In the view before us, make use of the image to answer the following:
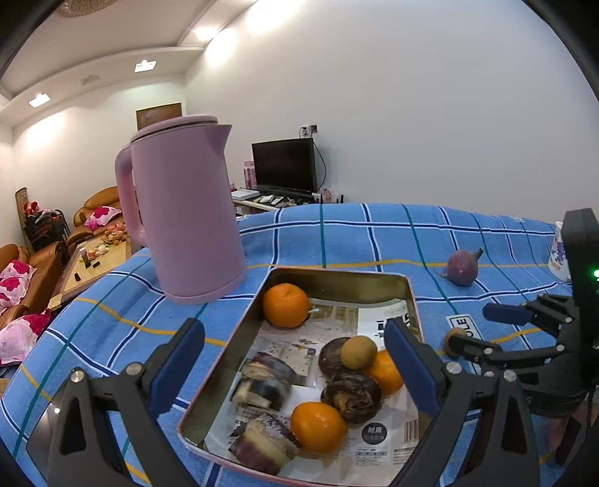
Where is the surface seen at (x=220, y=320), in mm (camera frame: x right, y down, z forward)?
(-83, 74, 246)

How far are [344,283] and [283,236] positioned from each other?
0.529ft

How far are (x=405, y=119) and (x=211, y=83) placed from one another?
2.767 m

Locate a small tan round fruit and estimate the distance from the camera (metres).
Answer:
(358, 351), 0.139 metres

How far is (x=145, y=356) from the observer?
189 mm

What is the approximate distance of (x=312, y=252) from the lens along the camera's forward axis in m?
0.348

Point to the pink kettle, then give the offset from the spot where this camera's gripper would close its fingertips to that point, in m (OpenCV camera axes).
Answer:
(187, 210), offset (-0.117, -0.086, 0.102)

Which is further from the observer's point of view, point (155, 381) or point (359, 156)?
point (359, 156)

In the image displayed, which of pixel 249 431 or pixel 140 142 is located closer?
pixel 249 431

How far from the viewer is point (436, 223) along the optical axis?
34.3 cm

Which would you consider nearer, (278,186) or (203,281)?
(203,281)

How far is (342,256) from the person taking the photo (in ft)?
1.091

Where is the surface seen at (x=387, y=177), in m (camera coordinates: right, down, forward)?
(0.632, -0.531, 1.380)

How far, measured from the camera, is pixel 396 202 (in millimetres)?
1402

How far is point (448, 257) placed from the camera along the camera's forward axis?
30.6 centimetres

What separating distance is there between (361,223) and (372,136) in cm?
129.8

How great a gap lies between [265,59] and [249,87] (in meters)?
0.393

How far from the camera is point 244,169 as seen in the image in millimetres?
2345

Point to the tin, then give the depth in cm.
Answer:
(409, 296), 20.0 cm

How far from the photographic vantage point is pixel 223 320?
24.7cm
